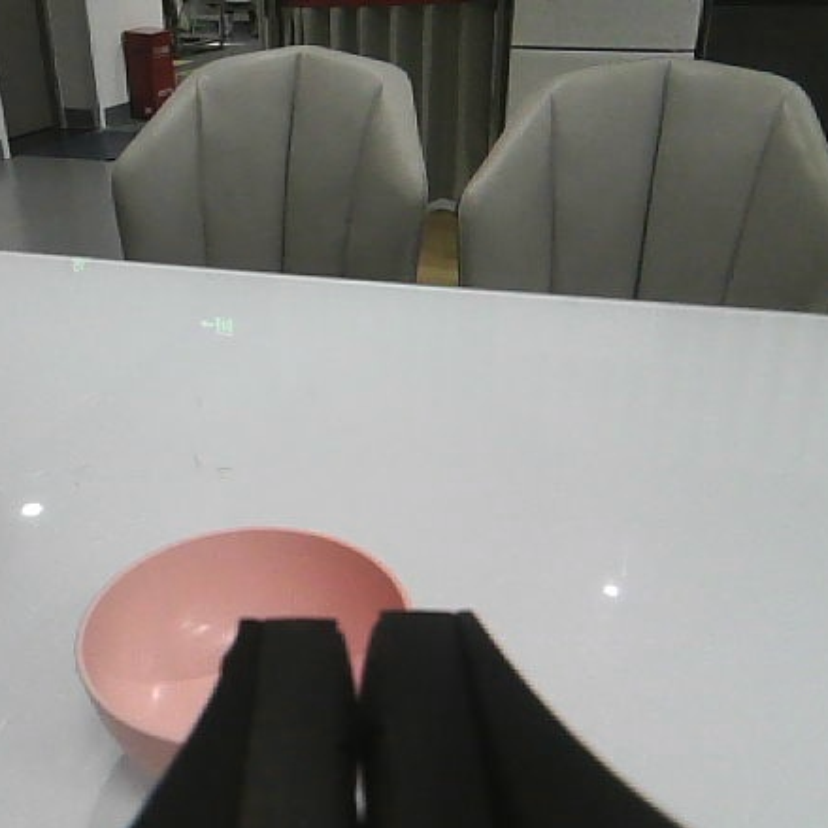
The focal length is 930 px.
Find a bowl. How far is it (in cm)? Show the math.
Location: (159, 630)
Edges: (89, 691), (374, 560)
Apparent span = √((374 − 89)² + (691 − 560)²) = 314 px
True span ≈ 13.0 cm
Depth = focal length × true span ÷ apparent span = 930 × 13.0 ÷ 314 = 38.5 cm
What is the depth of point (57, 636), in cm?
45.5
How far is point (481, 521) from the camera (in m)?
0.54
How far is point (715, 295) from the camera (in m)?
1.19
